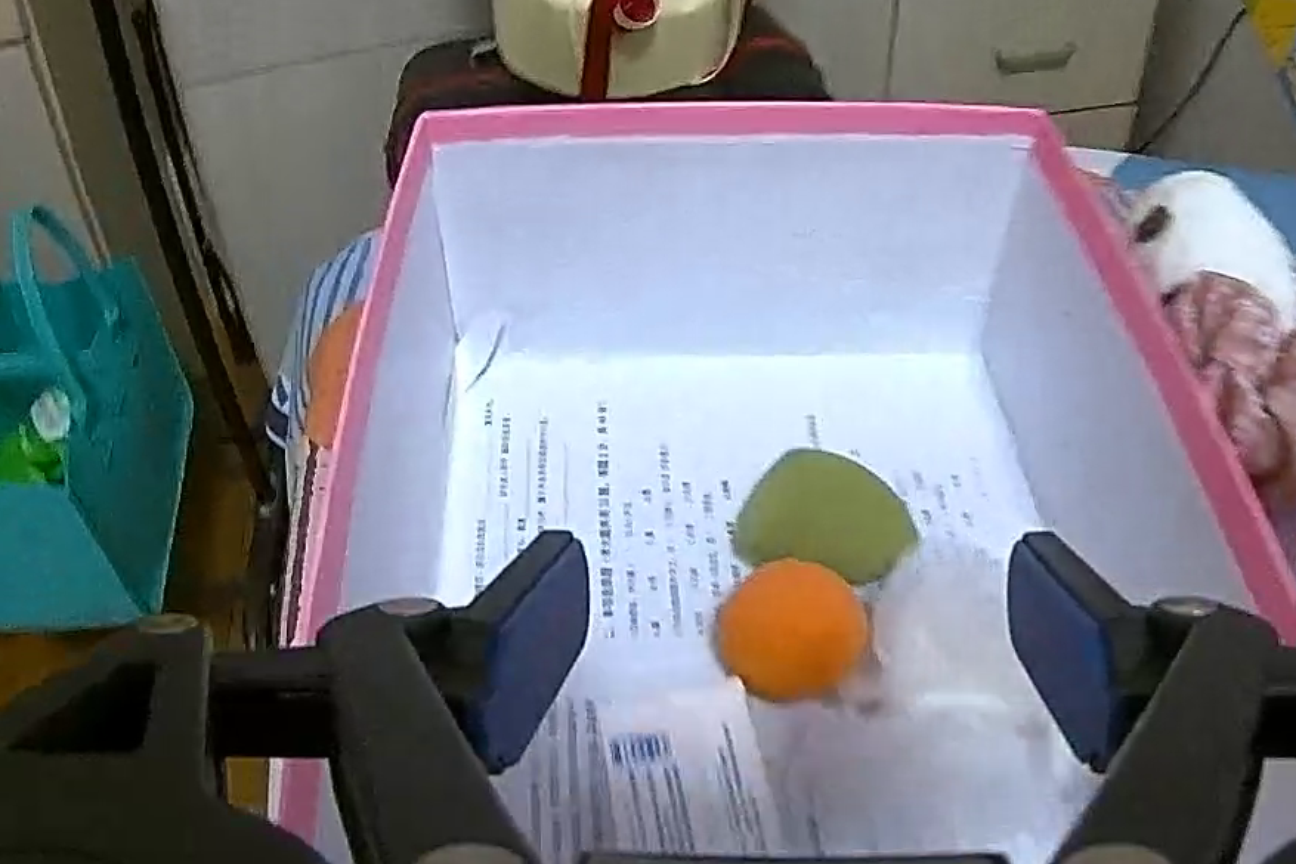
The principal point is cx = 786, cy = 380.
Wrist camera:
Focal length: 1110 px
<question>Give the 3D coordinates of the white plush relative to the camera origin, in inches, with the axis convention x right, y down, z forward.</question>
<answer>[6.2, -0.9, 15.2]</answer>
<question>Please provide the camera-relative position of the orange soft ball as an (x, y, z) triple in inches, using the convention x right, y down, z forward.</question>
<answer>[0.1, 3.4, 10.8]</answer>
